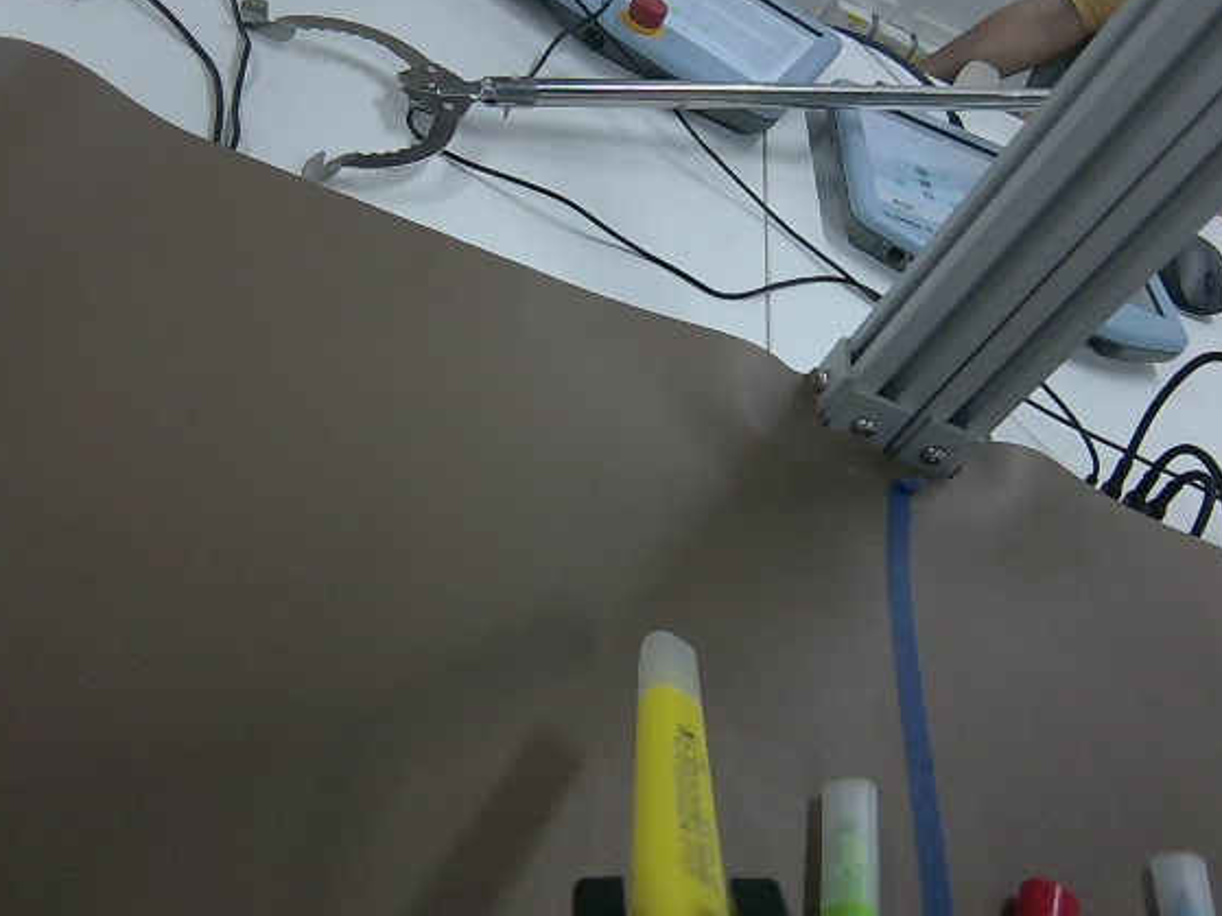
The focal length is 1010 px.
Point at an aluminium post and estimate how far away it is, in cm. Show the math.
Pixel: (1041, 263)
Edge pixels: (1032, 120), (1181, 245)
Apparent size = √((1181 - 1032)² + (245 - 120)²) = 194 px
Physical size ≈ 6.6 cm
Depth = focal length × physical size / apparent size = 1010 × 6.6 / 194 = 34.4 cm
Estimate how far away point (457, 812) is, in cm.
25.2
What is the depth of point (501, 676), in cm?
28.2
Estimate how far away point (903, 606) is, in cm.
36.3
